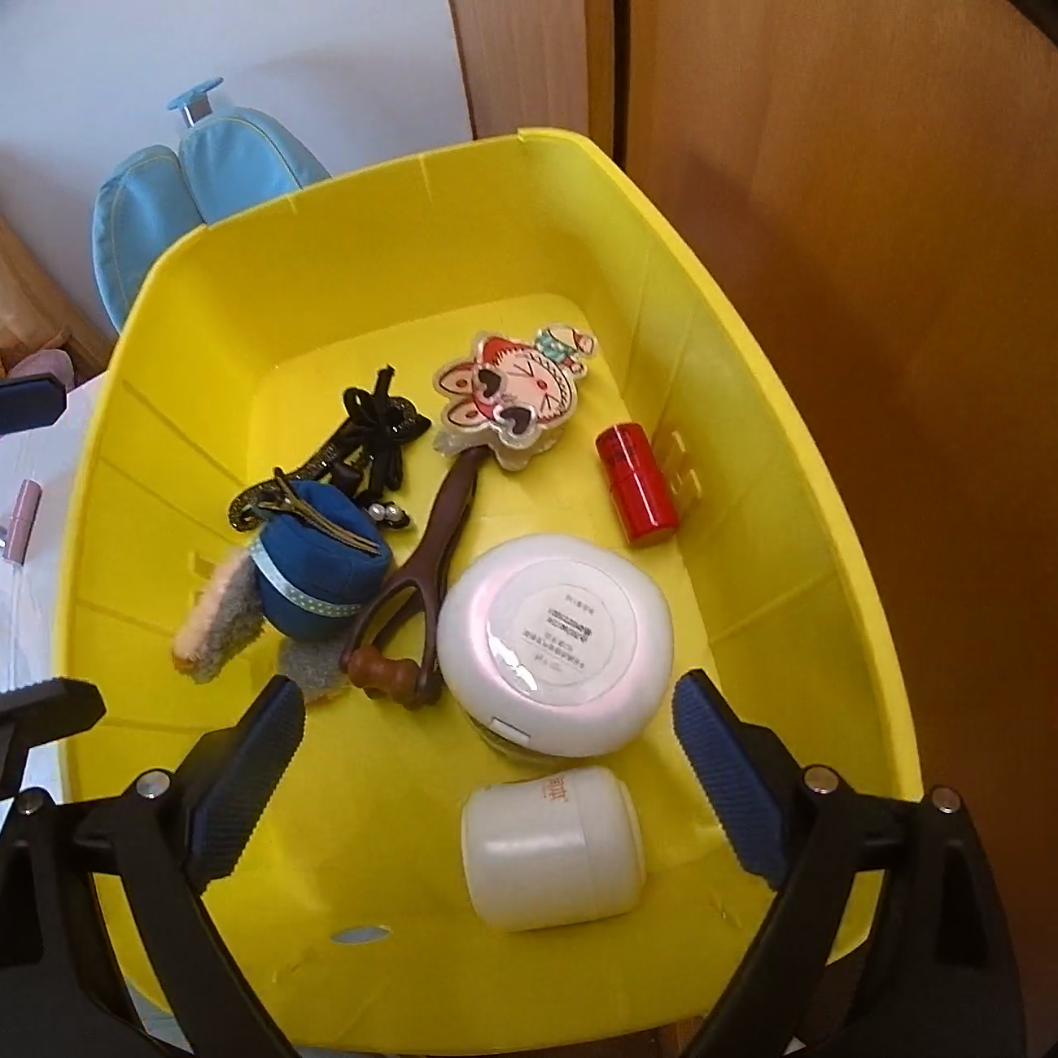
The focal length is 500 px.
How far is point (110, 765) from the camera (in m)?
0.116
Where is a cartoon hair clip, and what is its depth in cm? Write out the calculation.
Pixel: (515, 391)
Endpoints: (436, 372), (576, 407)
Size in the image = √((576 - 436)² + (407 - 372)²) = 144 px
True size ≈ 6.9 cm
Depth = focal length × true size / size in the image = 500 × 6.9 / 144 = 24.0 cm
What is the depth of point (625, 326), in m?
0.223
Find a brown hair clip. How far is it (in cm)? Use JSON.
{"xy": [429, 554], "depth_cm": 21.1}
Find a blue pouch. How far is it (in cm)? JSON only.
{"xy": [319, 570], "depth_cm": 17.4}
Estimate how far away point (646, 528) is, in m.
0.210
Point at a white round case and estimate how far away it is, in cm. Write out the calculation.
Pixel: (557, 636)
Endpoints: (521, 747), (591, 543)
Size in the image = √((591 - 521)² + (747 - 543)²) = 216 px
True size ≈ 7.7 cm
Depth = focal length × true size / size in the image = 500 × 7.7 / 216 = 17.8 cm
